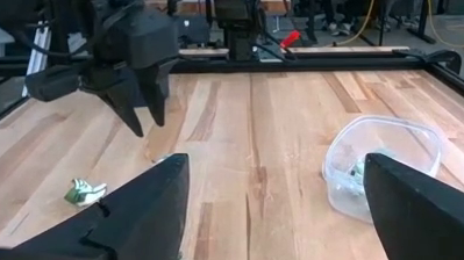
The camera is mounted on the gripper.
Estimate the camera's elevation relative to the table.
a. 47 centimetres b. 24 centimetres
b
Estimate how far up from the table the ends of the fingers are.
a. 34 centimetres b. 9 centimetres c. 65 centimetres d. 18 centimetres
d
